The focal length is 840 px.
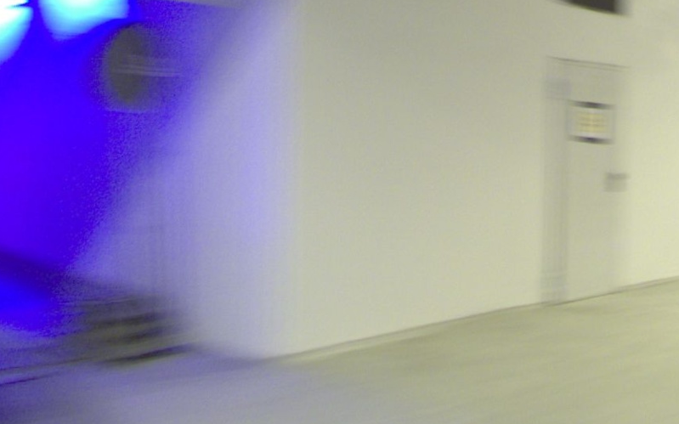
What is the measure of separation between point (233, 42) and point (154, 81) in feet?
1.99

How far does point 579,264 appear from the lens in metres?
7.35

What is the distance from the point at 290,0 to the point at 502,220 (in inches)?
101

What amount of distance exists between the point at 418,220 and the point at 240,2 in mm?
1949

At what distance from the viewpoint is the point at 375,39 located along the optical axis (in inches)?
227

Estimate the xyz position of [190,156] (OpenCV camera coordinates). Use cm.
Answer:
(-106, -39, 614)

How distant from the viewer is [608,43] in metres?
7.48

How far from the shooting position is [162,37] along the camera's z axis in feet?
20.9

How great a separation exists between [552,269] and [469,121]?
160 centimetres

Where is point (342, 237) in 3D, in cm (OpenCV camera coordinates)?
(3, 16, 571)

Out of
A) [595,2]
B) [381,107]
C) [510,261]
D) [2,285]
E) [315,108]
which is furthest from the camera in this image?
[2,285]

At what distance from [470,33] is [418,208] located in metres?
1.38

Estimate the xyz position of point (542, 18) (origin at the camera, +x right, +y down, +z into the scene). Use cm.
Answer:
(170, -155, 688)

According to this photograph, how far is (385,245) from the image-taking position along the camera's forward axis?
593cm

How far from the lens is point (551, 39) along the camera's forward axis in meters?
6.97

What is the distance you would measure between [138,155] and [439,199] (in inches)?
93.7

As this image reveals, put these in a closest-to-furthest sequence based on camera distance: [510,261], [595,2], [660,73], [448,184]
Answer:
[448,184] < [510,261] < [595,2] < [660,73]

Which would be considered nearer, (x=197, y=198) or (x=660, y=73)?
(x=197, y=198)

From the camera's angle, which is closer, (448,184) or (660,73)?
(448,184)

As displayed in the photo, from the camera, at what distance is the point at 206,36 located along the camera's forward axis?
5894mm

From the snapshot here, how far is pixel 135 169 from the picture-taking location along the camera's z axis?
5.69m

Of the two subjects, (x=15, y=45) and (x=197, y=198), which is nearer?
(x=197, y=198)

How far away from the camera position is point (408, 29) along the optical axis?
19.5 feet
